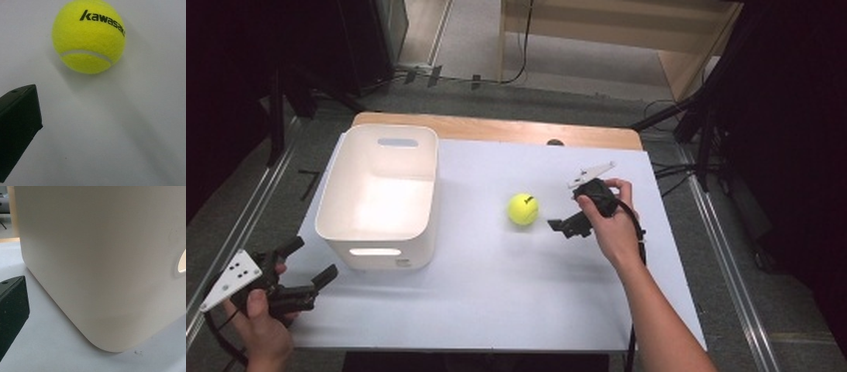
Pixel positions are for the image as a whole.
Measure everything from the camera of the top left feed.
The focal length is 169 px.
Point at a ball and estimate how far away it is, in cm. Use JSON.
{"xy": [88, 36], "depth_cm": 12.6}
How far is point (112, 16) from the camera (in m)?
0.134
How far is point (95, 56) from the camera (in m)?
0.135
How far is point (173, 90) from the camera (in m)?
0.176
